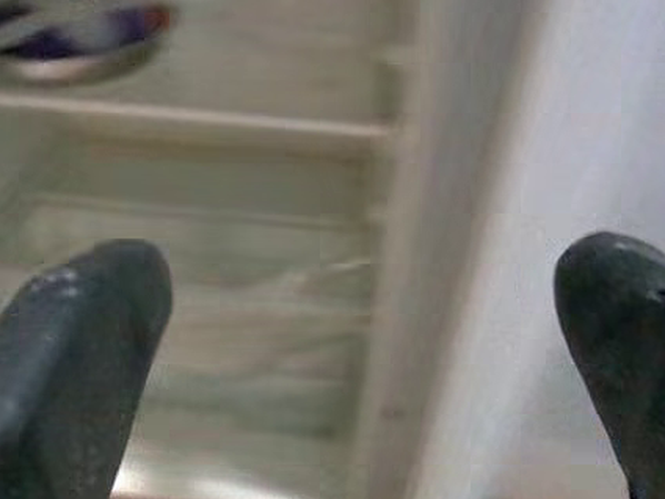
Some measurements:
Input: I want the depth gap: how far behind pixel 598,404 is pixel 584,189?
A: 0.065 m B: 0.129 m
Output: B
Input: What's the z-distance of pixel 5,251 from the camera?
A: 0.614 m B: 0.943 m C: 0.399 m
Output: A
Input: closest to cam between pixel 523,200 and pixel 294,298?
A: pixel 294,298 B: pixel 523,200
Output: B
